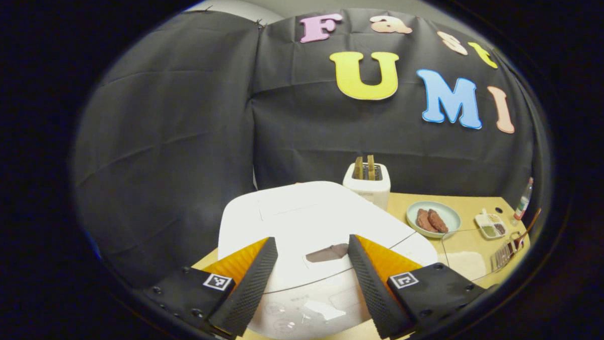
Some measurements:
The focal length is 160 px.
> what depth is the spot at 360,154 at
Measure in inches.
28.5 in.
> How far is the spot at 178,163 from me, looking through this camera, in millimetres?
590 mm.
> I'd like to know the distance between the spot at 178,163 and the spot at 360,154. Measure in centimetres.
86.7 cm.
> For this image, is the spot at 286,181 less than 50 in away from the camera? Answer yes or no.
Yes.
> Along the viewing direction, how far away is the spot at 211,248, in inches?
29.2 in.
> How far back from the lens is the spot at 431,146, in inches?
21.4 in.
